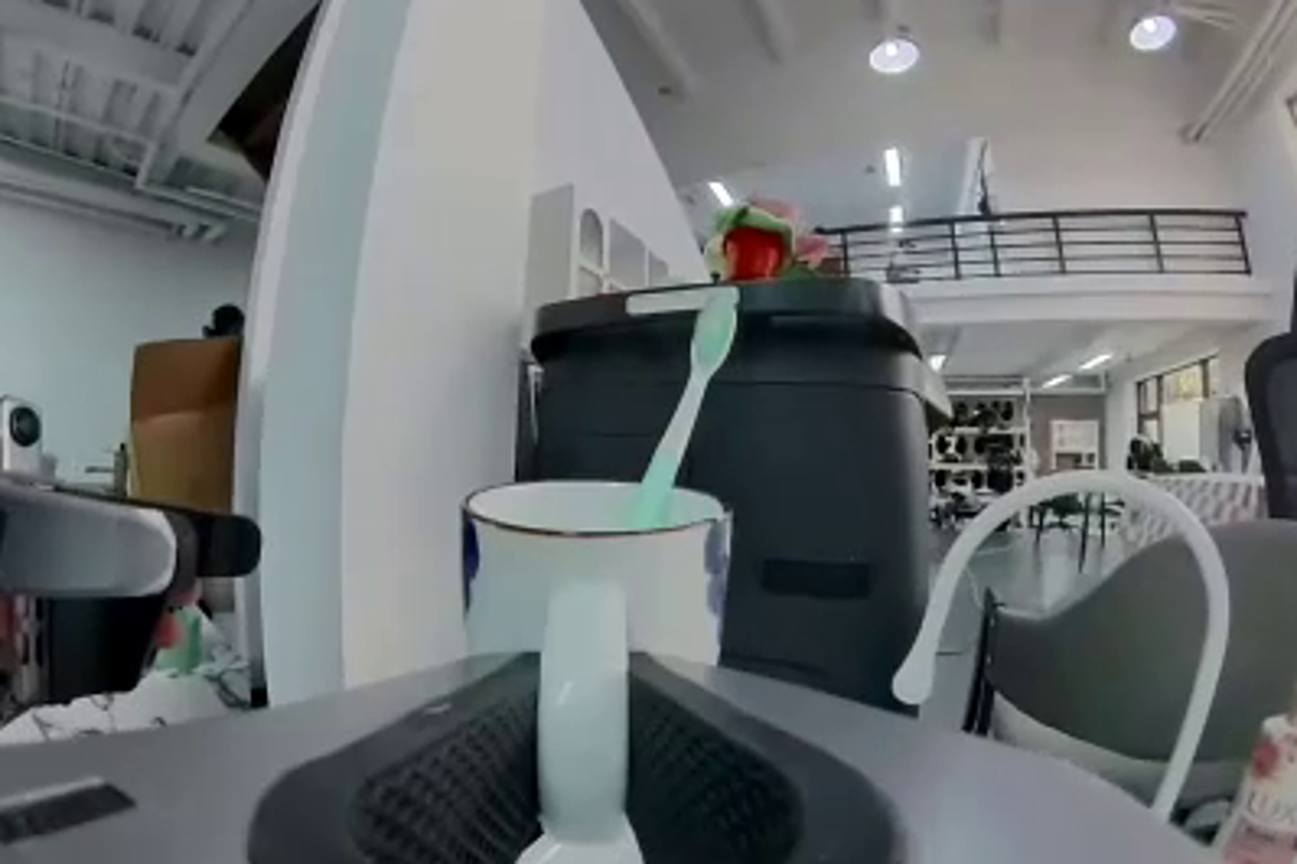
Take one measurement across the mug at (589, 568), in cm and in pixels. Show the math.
Physical size ≈ 6.2 cm
Edges: (477, 564), (725, 575)
Size in the image = √((725 - 477)² + (575 - 564)²) = 248 px
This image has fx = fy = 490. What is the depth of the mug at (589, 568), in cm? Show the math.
Depth = focal length · physical size / size in the image = 490 · 6.2 / 248 = 12.2 cm
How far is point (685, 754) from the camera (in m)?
0.080
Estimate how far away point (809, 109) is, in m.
5.019
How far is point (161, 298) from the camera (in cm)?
293.9
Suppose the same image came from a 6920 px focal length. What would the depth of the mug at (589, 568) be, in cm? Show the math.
Depth = focal length · physical size / size in the image = 6920 · 6.2 / 248 = 173.0 cm
